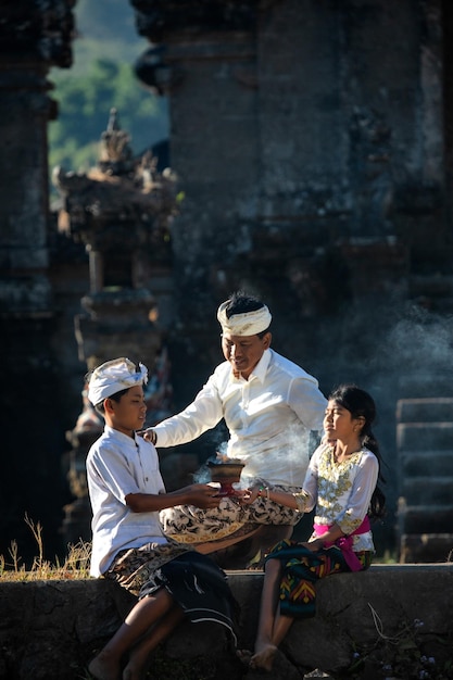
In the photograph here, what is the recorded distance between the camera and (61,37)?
33.4 m

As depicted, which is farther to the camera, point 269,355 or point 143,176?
point 143,176

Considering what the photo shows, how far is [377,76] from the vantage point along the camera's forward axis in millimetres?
32428

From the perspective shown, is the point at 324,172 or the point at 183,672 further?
the point at 324,172

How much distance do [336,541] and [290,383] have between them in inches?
54.8

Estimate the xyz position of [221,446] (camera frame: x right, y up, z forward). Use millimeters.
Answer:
(-32, -631, 16384)

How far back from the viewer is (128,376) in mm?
13166

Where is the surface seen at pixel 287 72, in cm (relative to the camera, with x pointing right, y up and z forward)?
(72, 317, 3292)

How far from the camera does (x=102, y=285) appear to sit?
30.2m

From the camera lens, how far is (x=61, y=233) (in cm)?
3382

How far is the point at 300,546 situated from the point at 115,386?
116 cm

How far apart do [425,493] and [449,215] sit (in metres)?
9.65

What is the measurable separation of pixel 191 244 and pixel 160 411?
14.6ft

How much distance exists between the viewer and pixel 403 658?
43.0 ft

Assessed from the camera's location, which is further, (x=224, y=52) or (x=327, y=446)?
(x=224, y=52)

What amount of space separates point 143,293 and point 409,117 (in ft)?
16.4

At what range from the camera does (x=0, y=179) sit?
33.7 m

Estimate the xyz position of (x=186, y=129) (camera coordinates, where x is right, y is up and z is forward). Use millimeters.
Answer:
(-482, 2522, 33325)

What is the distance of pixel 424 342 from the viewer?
27.9 metres

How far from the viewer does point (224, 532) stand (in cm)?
1389

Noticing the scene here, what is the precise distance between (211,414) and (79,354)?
15.3 m
